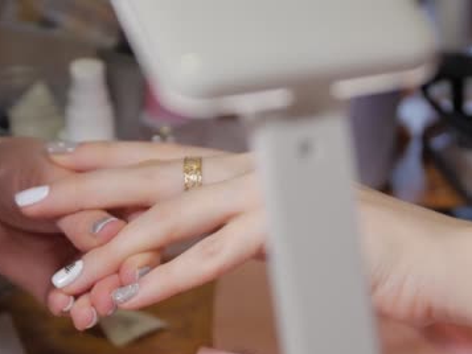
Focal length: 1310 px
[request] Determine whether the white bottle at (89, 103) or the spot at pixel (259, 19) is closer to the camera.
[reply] The spot at pixel (259, 19).
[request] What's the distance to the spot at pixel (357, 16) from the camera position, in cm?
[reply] 43.8 cm.
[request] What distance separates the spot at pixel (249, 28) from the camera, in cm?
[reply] 43.3 cm.
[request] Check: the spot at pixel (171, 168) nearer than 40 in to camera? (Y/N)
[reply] Y.
